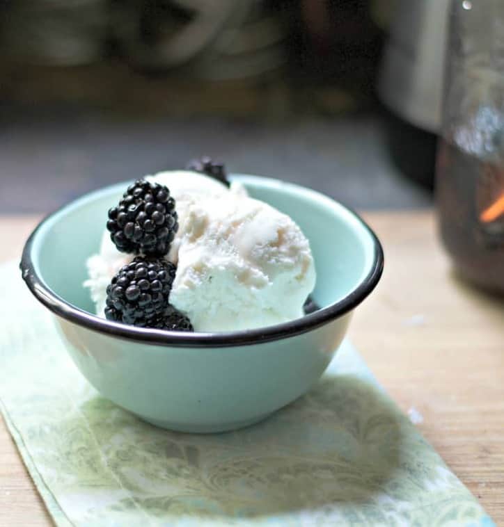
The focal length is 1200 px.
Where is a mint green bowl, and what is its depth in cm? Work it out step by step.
Position in the image: (205, 359)
Edges: (57, 325), (372, 289)
Apparent size = sqrt((372 - 57)**2 + (325 - 289)**2) = 317 px
Actual size ~ 10.8 cm
Depth = focal length * actual size / apparent size = 1200 * 10.8 / 317 = 40.9 cm
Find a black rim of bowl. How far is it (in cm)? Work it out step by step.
Position in the image: (198, 336)
Edges: (42, 303), (370, 292)
Apparent size = sqrt((370 - 42)**2 + (303 - 292)**2) = 328 px
Actual size ~ 10.7 cm
Depth = focal length * actual size / apparent size = 1200 * 10.7 / 328 = 39.1 cm
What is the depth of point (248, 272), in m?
0.414
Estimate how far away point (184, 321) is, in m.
0.409
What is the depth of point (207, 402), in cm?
40.4
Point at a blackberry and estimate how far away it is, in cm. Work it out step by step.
Position in the image: (143, 220)
Edges: (134, 253), (154, 183)
Apparent size = sqrt((154 - 134)**2 + (253 - 183)**2) = 73 px
Actual size ~ 2.5 cm
Depth = focal length * actual size / apparent size = 1200 * 2.5 / 73 = 41.1 cm
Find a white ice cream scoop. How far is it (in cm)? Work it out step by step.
Position in the image: (241, 265)
Edges: (179, 250), (313, 284)
Apparent size = sqrt((313 - 179)**2 + (284 - 250)**2) = 138 px
Actual size ~ 4.8 cm
Depth = focal length * actual size / apparent size = 1200 * 4.8 / 138 = 41.7 cm
